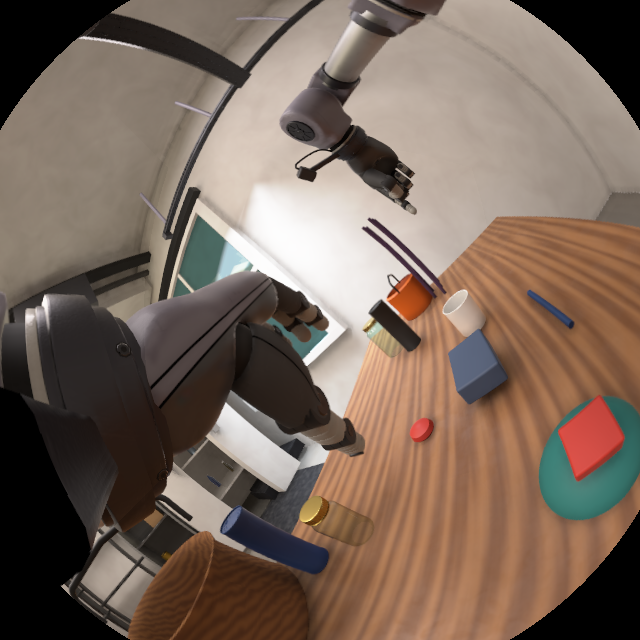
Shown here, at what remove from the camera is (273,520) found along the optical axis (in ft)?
5.32

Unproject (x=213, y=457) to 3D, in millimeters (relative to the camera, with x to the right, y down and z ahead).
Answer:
(-1649, 2129, 2748)

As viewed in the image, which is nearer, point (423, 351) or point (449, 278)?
point (423, 351)

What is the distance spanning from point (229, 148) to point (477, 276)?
2159 millimetres

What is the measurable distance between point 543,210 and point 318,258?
1.84 m

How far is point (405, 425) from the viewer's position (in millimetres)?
478

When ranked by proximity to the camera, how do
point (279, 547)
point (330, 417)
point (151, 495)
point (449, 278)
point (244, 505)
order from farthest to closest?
point (244, 505), point (449, 278), point (279, 547), point (330, 417), point (151, 495)

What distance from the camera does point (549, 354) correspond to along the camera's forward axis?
0.774 feet

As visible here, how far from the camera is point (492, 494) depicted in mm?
172

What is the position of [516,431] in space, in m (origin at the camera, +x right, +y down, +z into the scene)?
(0.295, 0.167, 0.214)

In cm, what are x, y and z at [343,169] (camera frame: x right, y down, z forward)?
(16.7, -107.2, 134.4)

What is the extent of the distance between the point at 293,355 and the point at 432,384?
0.54 metres

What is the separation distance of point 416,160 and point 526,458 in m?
1.64

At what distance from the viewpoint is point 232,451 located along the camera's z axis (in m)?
1.99

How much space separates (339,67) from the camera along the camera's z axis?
146mm

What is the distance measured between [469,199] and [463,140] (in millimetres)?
444

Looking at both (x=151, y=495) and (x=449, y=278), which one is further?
(x=449, y=278)

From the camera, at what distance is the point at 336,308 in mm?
1818

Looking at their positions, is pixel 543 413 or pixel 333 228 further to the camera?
pixel 333 228

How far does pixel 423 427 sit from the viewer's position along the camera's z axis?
1.289ft

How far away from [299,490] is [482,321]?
2.32 m

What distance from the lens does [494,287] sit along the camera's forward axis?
0.53m

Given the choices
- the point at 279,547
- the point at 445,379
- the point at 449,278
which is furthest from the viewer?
the point at 449,278
